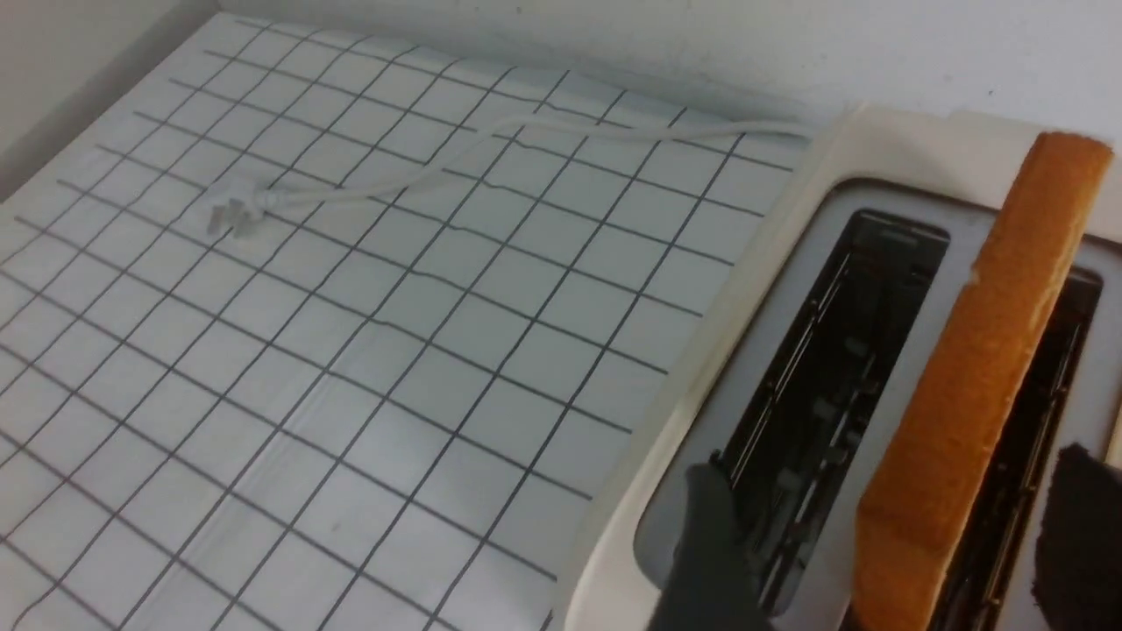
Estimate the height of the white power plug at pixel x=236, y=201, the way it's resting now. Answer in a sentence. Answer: Its top is 26 mm up.
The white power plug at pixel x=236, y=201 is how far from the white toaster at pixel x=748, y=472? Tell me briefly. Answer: Straight line: 443 mm.
